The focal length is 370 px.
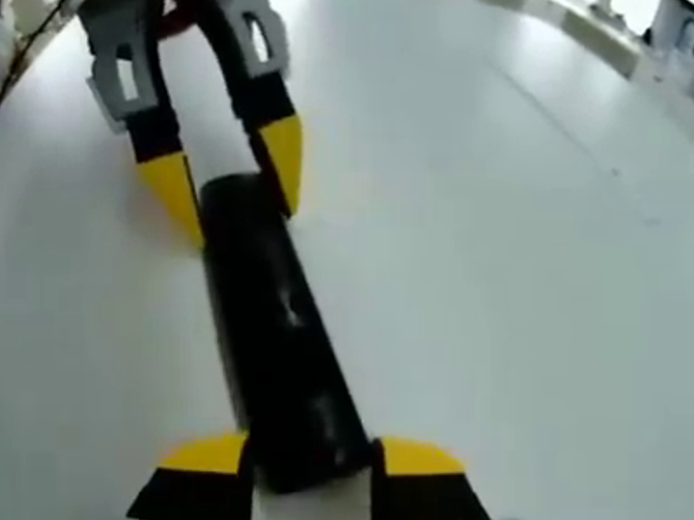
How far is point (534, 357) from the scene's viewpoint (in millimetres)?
171

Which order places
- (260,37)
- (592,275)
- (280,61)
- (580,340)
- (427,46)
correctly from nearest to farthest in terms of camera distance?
(280,61) < (580,340) < (592,275) < (260,37) < (427,46)

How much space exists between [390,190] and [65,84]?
32.7cm

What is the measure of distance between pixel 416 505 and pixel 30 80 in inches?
18.71

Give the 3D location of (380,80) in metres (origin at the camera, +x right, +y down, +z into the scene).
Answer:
(0.033, -0.163, 0.309)

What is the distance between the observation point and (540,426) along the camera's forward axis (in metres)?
0.149

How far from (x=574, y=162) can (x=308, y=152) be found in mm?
258

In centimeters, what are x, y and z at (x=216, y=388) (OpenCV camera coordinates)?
(-5.2, 5.3, 13.6)

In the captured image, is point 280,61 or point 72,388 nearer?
point 72,388

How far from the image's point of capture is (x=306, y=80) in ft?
0.944

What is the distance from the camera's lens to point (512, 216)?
0.755ft

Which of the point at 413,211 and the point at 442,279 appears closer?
the point at 442,279

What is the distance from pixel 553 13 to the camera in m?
2.122

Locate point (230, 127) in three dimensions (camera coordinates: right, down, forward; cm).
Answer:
(-7.9, -9.2, 23.4)

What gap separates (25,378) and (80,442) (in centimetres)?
4.4

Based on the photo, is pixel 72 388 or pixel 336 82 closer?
pixel 72 388

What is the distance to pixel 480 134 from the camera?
28.5 centimetres

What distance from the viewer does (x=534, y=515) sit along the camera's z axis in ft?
0.403

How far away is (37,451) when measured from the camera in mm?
98

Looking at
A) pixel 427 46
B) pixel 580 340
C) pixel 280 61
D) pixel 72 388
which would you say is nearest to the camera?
pixel 72 388

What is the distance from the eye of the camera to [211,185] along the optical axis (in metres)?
0.181

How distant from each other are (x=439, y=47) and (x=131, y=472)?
50.2 centimetres

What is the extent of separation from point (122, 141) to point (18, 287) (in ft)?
0.410
